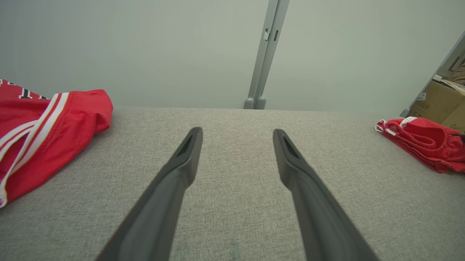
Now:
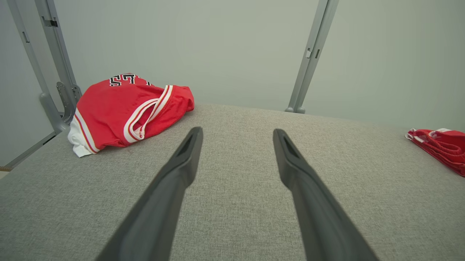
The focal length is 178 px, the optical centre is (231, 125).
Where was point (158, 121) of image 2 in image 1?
[40, 161]
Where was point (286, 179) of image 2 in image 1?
on the gripper
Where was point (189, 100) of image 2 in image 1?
[97, 115]
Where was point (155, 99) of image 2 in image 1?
[32, 123]
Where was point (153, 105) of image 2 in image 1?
[26, 134]
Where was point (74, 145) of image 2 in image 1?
out of view
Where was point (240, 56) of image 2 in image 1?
[185, 38]
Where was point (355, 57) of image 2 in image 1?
[314, 39]
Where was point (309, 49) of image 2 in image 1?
[267, 30]
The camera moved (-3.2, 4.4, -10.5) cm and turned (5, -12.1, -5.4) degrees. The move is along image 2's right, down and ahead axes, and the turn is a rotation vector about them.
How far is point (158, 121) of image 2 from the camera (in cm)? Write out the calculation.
Same point in image 1: (40, 161)
Lens distortion: too large to triangulate
Depth by eye ≈ 31.4 cm
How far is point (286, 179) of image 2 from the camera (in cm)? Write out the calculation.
Same point in image 1: it moves with the camera, so can't triangulate
Depth by eye ≈ 8.9 cm
